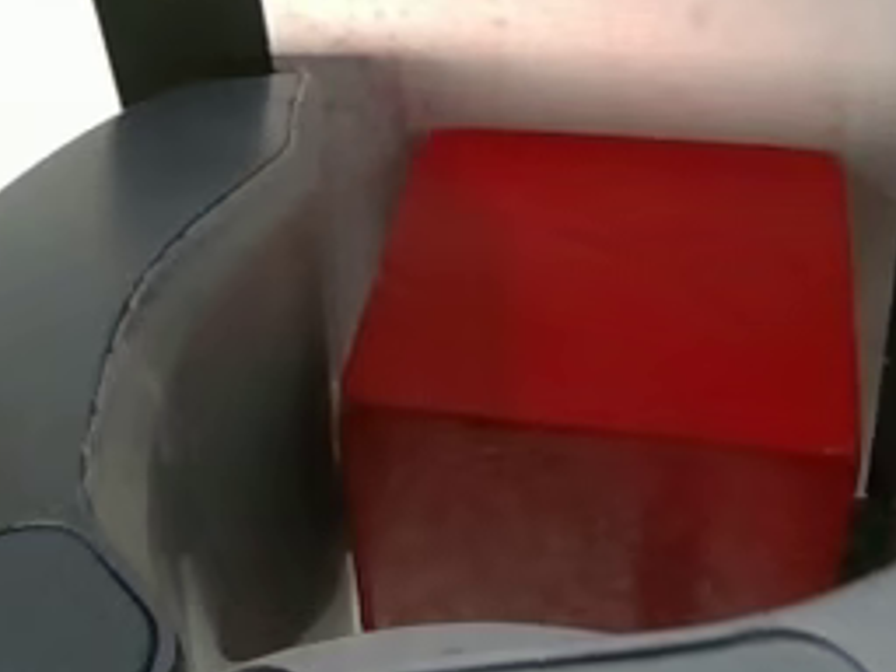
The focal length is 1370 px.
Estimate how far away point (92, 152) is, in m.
0.111
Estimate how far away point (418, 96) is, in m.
0.138
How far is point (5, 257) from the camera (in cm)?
9.8
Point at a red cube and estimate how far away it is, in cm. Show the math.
Pixel: (600, 432)
Edge pixels: (344, 376), (855, 384)
Size in pixels = √((855 − 344)² + (384 − 376)²) = 511 px
Actual size ≈ 4.0 cm
Distance = focal length × actual size ÷ size in pixels = 1370 × 4.0 ÷ 511 = 10.7 cm
